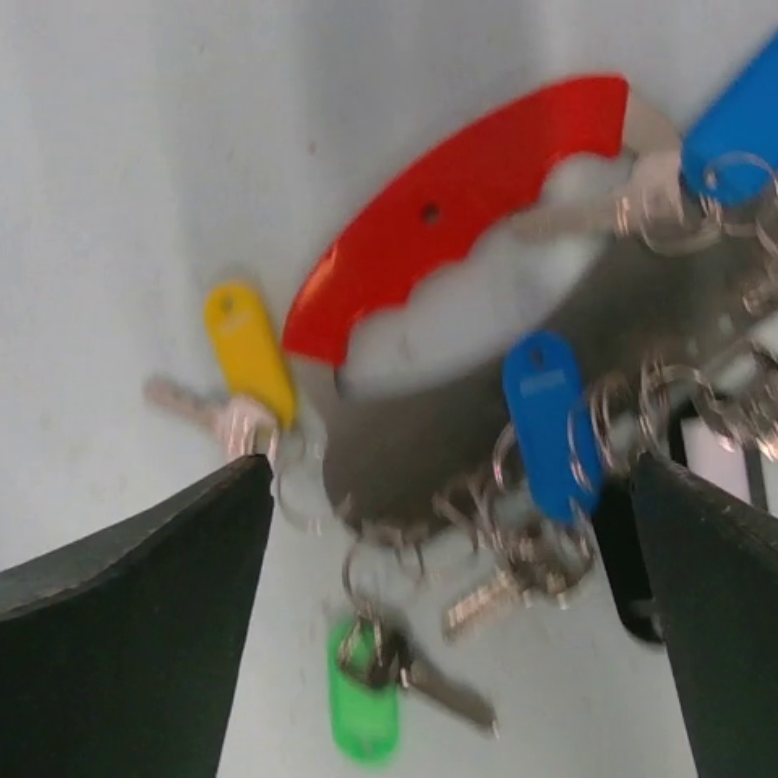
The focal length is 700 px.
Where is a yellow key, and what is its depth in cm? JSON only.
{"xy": [235, 316], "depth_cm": 21.2}
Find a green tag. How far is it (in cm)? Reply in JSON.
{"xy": [365, 713], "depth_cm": 21.7}
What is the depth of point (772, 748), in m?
0.088
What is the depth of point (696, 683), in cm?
11.5
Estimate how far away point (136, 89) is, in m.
0.215
